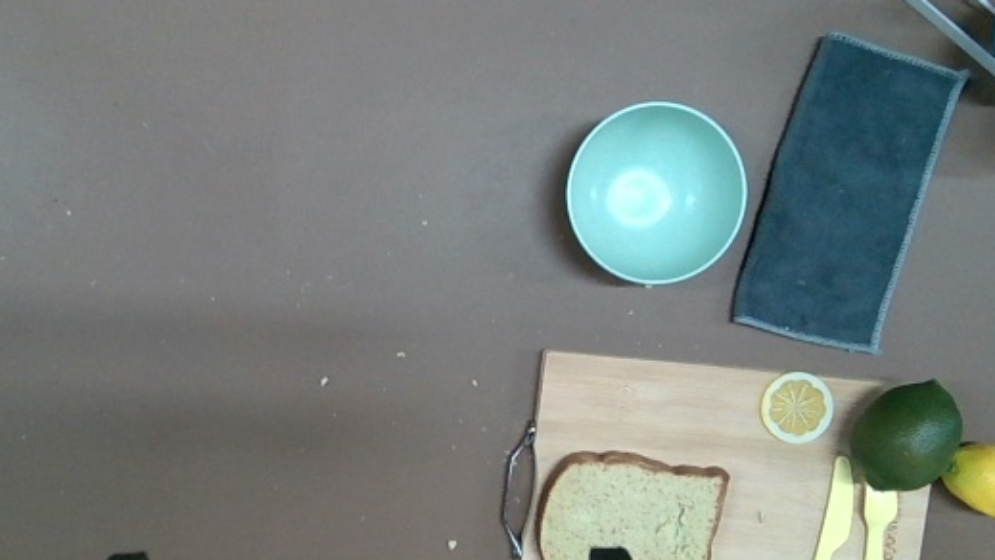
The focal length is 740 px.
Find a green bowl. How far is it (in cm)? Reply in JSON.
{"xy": [658, 173], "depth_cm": 57.9}
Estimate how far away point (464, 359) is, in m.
0.605
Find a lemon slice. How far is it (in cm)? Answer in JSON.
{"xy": [798, 407], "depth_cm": 59.6}
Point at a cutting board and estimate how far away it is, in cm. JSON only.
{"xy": [675, 413], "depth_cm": 59.9}
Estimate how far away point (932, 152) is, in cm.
58.7
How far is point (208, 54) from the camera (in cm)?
58.6
